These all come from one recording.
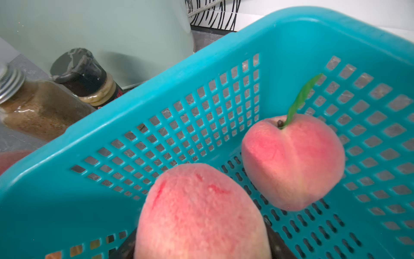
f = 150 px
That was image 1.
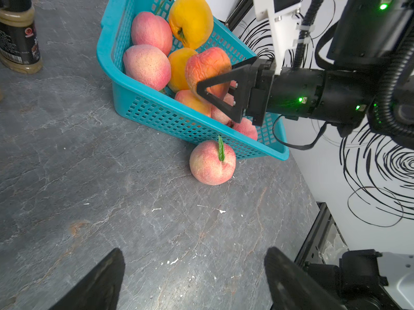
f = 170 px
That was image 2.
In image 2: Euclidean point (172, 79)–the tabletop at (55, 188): 241 millimetres
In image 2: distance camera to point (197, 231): 288 millimetres
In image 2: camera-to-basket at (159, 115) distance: 249 millimetres
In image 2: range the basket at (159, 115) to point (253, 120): 132 millimetres
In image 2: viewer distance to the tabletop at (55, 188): 188 millimetres
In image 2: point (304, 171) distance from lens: 673 millimetres
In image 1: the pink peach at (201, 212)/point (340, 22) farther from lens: Point (340, 22)
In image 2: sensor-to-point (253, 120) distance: 236 millimetres
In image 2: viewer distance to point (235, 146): 331 millimetres
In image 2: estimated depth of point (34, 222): 167 millimetres
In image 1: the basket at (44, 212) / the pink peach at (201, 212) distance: 115 millimetres
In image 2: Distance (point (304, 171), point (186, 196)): 546 millimetres
